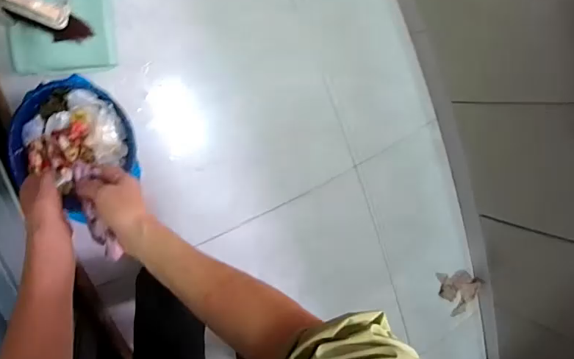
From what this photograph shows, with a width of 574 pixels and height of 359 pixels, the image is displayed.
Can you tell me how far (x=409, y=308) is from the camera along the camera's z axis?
1479 millimetres

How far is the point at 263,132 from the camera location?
1.152m

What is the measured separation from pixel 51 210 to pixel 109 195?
6.7 cm

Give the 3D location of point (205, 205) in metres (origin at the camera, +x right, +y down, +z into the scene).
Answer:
(-0.210, 0.070, 1.173)

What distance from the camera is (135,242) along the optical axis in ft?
1.381

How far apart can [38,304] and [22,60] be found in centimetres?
73.4

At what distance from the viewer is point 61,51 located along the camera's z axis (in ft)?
3.024

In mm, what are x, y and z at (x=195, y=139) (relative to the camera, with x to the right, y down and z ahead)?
(-225, -97, 1106)

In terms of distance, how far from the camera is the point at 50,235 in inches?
16.30

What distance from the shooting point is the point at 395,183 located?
1.314 m

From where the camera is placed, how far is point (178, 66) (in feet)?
3.424

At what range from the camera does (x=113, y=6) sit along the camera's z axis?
0.948 meters

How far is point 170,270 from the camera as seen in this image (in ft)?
1.320

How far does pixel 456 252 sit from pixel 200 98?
992mm

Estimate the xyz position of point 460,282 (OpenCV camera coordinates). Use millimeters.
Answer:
(607, 381, 1484)
